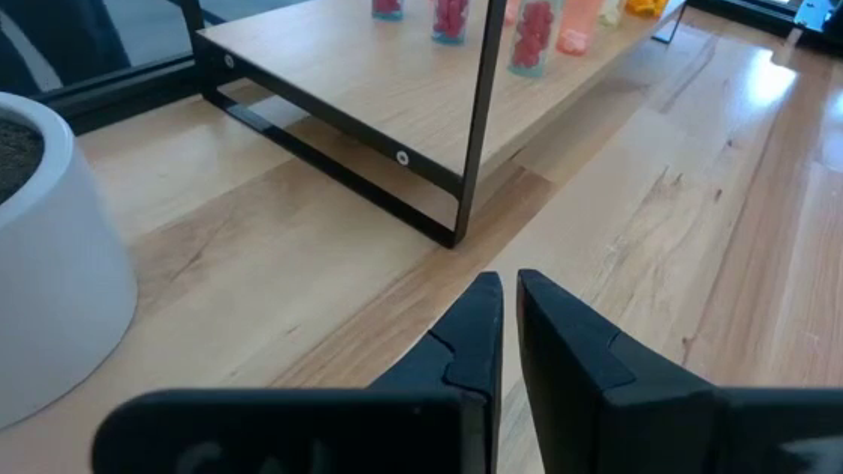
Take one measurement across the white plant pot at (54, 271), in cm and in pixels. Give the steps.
Real size ≈ 9.3 cm
Edge pixels: (56, 115), (56, 398)
Size in pixels = 398 − 115 = 283 px
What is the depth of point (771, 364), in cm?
22.0
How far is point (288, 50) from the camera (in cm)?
27.6
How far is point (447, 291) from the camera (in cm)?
22.2
